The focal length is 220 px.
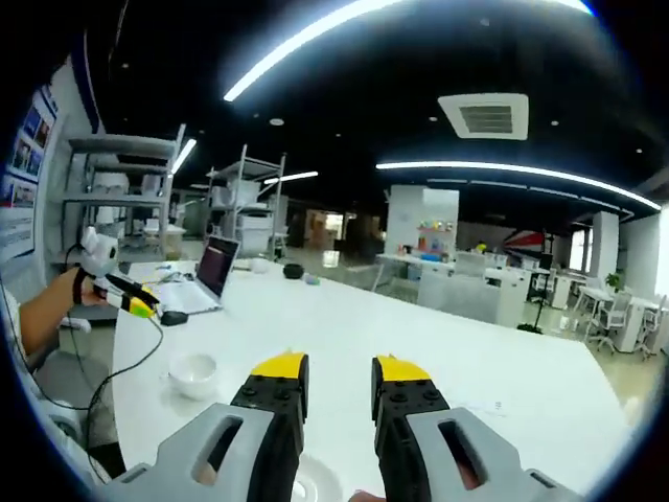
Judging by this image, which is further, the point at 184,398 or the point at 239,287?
the point at 239,287

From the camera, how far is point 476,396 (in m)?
0.351

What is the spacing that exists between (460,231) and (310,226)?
3705 mm

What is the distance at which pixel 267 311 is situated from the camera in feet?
2.573

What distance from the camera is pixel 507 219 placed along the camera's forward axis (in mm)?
4054

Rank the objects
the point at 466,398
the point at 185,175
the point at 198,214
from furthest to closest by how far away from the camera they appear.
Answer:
the point at 198,214 → the point at 185,175 → the point at 466,398

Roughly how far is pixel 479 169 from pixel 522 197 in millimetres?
1497

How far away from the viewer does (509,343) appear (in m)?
0.586

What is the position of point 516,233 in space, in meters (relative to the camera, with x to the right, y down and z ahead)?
(4.123, -0.446, 3.924)

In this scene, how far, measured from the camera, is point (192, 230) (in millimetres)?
5311

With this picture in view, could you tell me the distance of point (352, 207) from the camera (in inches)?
219.63

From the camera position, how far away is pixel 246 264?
159.7 centimetres

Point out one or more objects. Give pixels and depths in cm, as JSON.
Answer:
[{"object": "cup", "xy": [193, 374], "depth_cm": 33.3}]

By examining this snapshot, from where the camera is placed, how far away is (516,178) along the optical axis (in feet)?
10.928

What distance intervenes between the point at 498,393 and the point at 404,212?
5482 mm

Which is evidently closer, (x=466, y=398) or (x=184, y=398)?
(x=184, y=398)

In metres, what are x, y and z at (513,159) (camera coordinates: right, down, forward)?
(2.750, -1.477, 2.453)

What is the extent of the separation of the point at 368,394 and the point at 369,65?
236.3 centimetres
